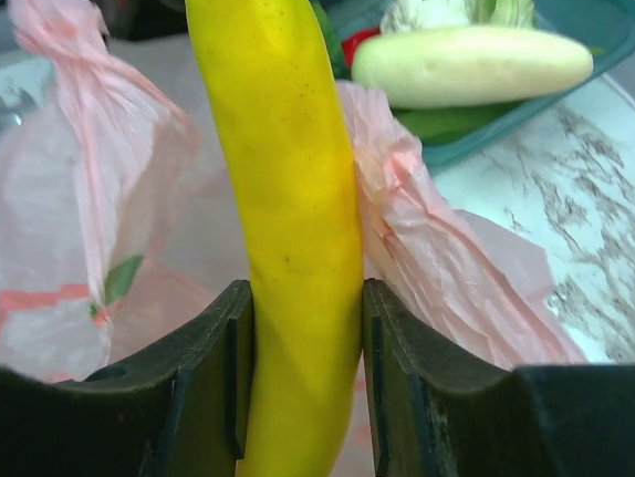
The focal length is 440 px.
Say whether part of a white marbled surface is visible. Yes, on the right side.
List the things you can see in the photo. A long curved yellow object between black gripper fingers, a thin pinkish-white bag, and a teal container holding a pale elongated vegetable and other produce, on a white marbled surface.
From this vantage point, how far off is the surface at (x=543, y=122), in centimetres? 47.2 cm.
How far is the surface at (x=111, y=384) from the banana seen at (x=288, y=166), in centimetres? 6.6 cm.
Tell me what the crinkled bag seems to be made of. It seems to be made of thin, translucent plastic.
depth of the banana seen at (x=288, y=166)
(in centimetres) 11.2 cm.
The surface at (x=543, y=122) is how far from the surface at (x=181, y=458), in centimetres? 51.4 cm.
